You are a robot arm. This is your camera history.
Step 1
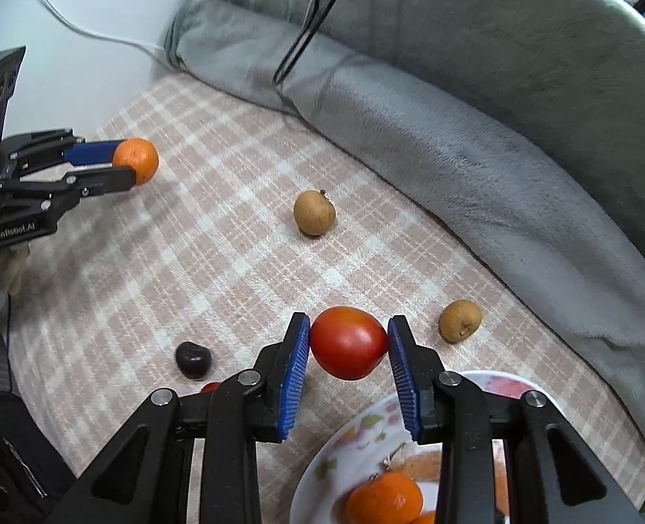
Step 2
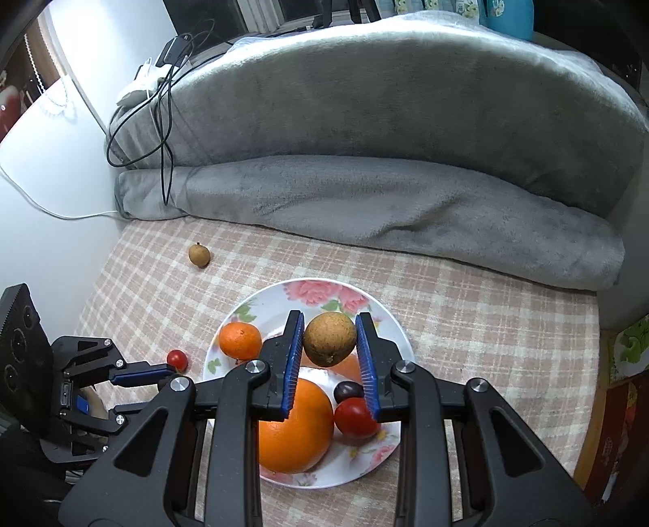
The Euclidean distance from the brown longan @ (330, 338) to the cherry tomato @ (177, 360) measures 0.209 m.
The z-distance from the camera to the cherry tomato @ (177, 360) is 0.217 m.
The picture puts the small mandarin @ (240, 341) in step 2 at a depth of 0.178 m.
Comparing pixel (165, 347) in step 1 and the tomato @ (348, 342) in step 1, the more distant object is pixel (165, 347) in step 1.
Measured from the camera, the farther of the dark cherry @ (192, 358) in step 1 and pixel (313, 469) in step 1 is the dark cherry @ (192, 358) in step 1.
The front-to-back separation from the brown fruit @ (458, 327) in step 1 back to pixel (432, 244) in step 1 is 0.042 m.
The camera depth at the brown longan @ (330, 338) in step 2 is 0.106 m.
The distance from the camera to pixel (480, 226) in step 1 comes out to 0.175 m.
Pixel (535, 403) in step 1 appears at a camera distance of 0.058 m.
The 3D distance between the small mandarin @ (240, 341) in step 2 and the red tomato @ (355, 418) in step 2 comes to 0.103 m.
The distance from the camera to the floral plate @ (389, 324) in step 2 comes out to 0.180 m.
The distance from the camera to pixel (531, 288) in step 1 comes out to 0.167 m.
